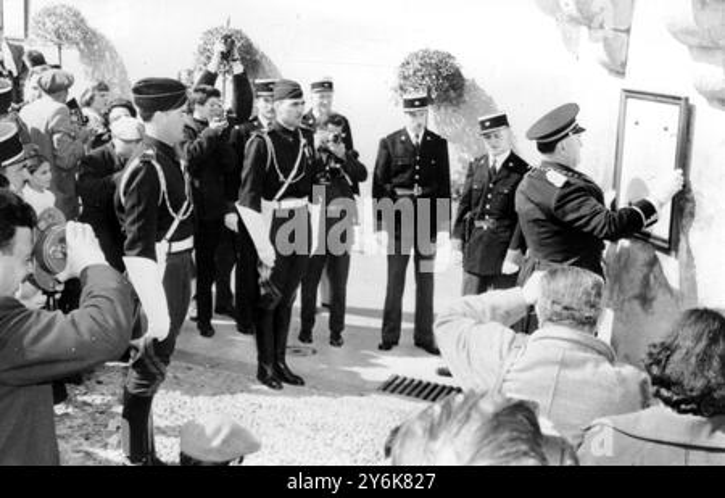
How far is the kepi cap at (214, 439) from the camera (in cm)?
265.4
